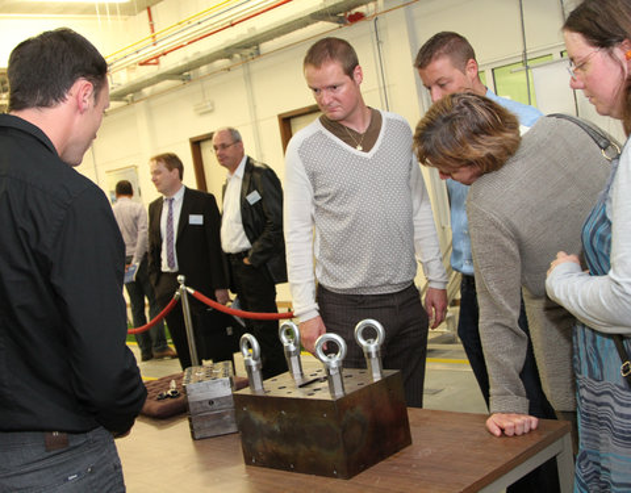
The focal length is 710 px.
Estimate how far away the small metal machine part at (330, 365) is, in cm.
167.4
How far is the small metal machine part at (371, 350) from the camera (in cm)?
177.0
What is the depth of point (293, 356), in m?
1.924
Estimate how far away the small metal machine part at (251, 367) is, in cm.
188.8
